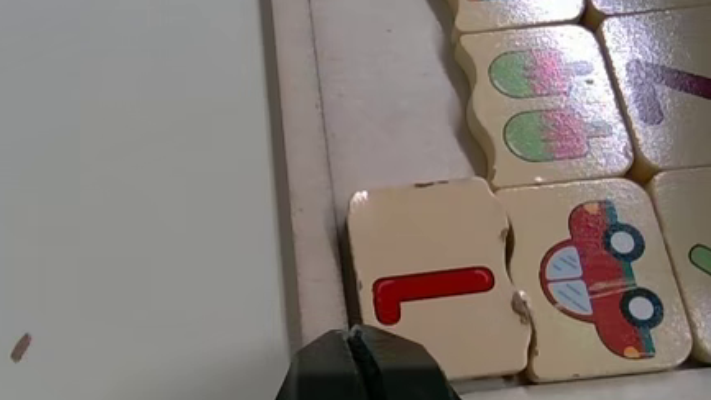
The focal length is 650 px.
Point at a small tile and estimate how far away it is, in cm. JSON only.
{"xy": [588, 263], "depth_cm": 11.3}
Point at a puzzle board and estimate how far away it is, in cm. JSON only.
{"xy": [368, 74], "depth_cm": 13.2}
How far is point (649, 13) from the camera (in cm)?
13.1
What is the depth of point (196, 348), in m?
0.117
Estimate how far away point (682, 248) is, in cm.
11.4
